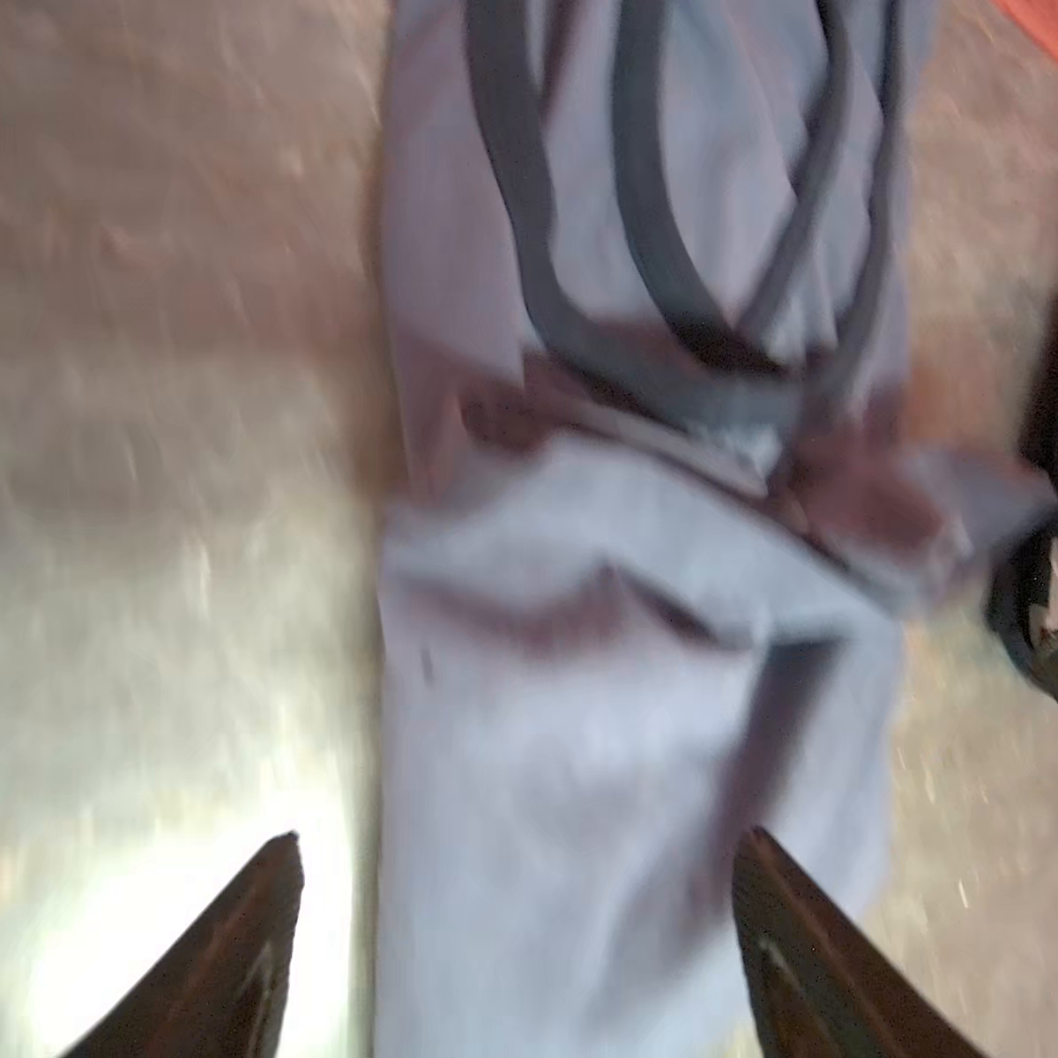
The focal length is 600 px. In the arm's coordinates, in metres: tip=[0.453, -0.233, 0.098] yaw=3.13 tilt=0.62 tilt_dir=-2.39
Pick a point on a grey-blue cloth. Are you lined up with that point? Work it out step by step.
Grey-blue cloth: at (667, 538)
Going straight down, the gripper lands at: (371, 701)
Gap right in the picture ≈ 0.073 m
Gap up in the picture ≈ 0.044 m
Picture right, in the arm's axes = (cos(yaw), sin(yaw)) = (cos(3.13), sin(3.13)) = (-1.000, 0.012)
Picture up, in the arm's axes = (-sin(yaw), cos(yaw)) = (-0.012, -1.000)
Move = gap right × picture right + gap up × picture up = 0.073 × (-1.000, 0.012) + 0.044 × (-0.012, -1.000) = (-0.074, -0.043) m
Target = tip + move = (0.453, -0.233) + (-0.074, -0.043) = (0.379, -0.276) m
Length of the move = √((-0.074)² + (-0.043)²) = 0.086 m
Lined up (within 0.02 m)? 0.086 ≥ 0.02, so no
